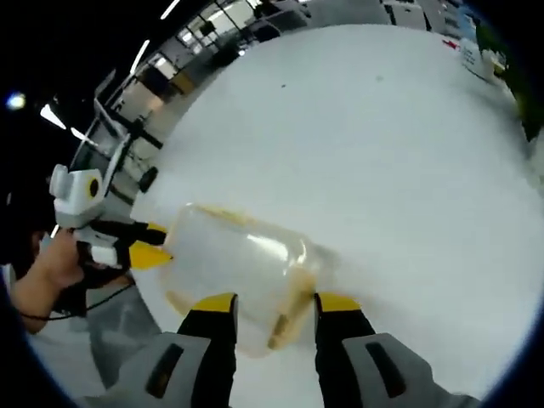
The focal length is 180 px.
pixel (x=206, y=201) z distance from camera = 30.0cm
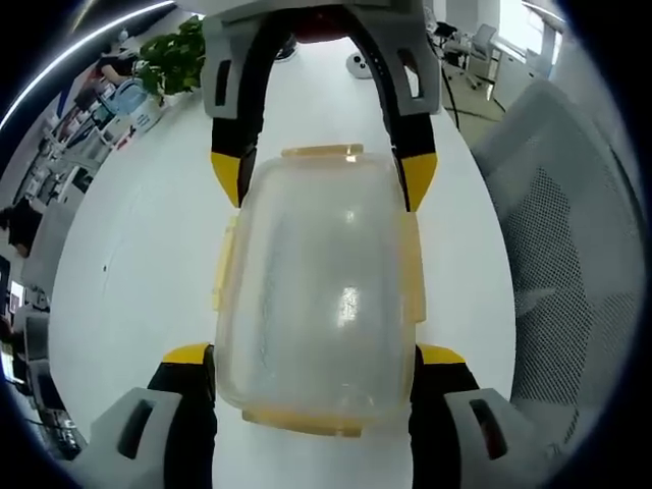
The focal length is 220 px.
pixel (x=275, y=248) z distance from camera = 16.2cm
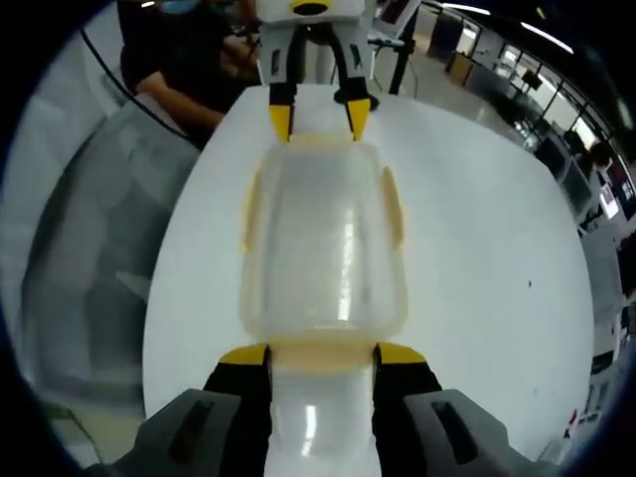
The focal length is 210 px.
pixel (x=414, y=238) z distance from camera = 24.8cm
